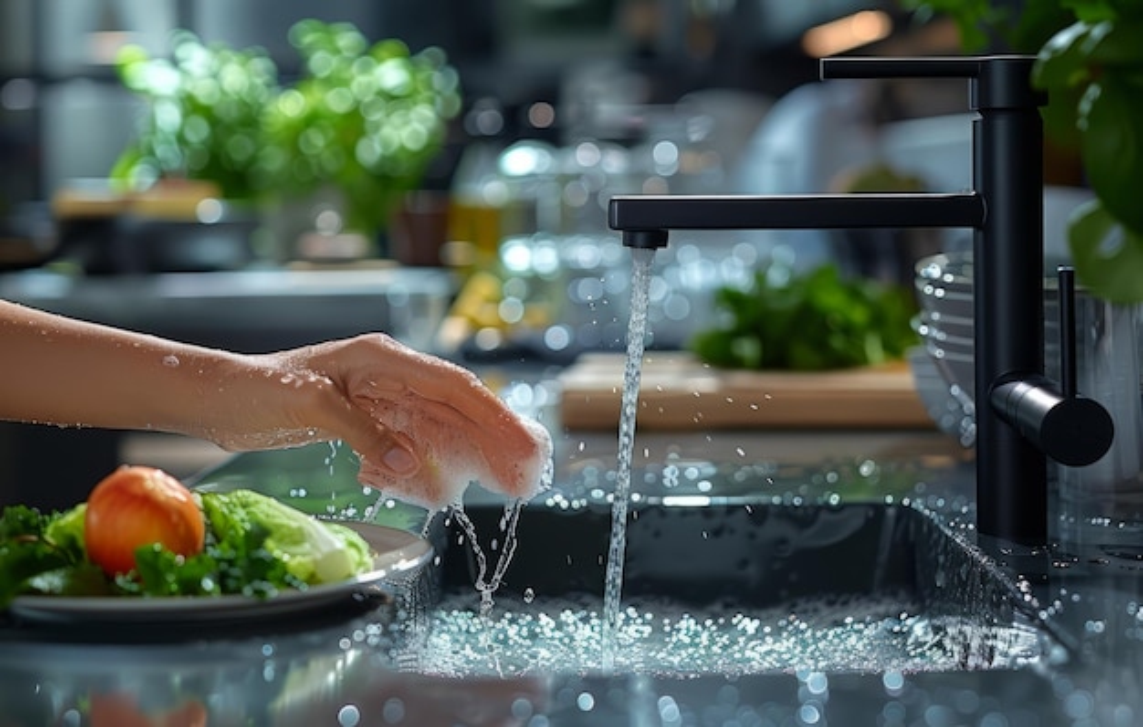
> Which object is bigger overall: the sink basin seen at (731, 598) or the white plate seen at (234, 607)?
the sink basin
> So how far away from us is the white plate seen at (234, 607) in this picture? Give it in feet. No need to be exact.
5 feet
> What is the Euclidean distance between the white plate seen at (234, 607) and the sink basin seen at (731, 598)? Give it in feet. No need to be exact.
2 feet
